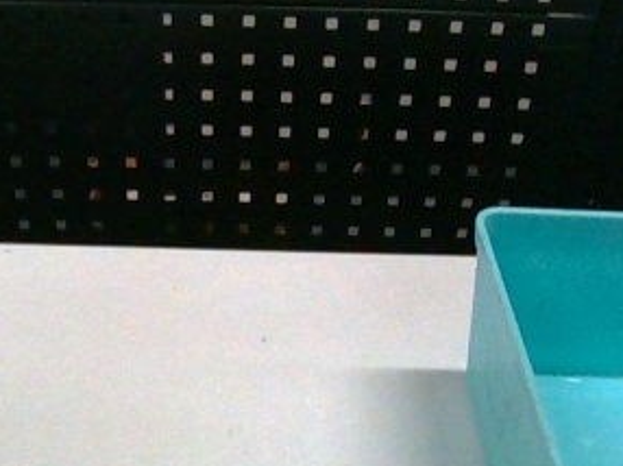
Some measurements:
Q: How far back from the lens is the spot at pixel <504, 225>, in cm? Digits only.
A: 43
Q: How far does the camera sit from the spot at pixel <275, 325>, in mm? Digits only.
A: 508
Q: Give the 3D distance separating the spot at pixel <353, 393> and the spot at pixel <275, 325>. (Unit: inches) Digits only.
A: 3
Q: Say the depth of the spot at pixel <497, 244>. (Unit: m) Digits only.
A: 0.43
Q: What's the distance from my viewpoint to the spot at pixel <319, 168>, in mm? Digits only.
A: 855
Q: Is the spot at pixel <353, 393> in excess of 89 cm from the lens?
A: no
